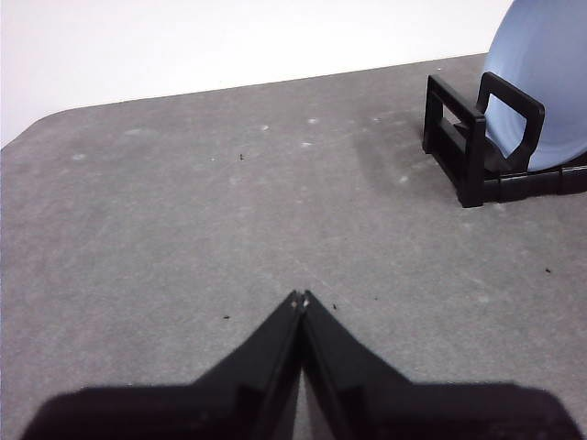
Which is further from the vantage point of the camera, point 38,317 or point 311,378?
point 38,317

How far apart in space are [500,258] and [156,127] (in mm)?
465

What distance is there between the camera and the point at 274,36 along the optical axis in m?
0.659

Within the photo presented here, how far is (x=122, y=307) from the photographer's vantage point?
290 mm

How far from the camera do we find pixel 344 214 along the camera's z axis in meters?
0.355

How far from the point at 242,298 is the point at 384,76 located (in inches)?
19.08

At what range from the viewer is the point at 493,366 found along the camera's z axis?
0.224 metres

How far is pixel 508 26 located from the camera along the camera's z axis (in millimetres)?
426

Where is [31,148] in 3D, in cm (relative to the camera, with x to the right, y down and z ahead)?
(-36.0, -9.8, 56.0)

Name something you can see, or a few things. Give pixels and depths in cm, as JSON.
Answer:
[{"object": "blue plate", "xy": [546, 87], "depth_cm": 38.9}]

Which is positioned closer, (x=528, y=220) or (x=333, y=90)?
(x=528, y=220)

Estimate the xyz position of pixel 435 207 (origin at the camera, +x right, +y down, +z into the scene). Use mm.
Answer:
(113, -11, 351)

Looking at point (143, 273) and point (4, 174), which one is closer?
point (143, 273)

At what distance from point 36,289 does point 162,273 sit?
96mm

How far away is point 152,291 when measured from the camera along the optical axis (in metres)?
0.302

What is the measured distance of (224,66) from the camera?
67.8 centimetres

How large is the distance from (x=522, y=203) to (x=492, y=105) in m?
0.122

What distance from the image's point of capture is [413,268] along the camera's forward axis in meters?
0.293
